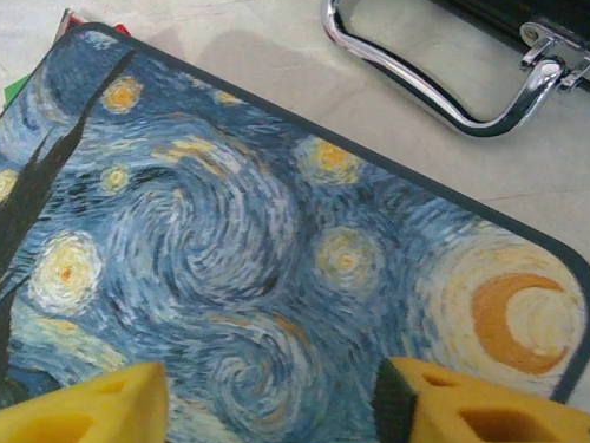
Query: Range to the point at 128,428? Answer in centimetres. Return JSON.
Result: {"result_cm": 7.1}
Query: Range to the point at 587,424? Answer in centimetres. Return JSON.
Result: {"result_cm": 6.9}
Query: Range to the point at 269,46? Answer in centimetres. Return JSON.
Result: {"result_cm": 22.4}
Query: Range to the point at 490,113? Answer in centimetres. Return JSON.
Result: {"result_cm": 18.6}
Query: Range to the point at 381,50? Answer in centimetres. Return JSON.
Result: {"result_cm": 19.8}
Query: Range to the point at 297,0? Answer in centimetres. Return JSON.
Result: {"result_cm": 22.9}
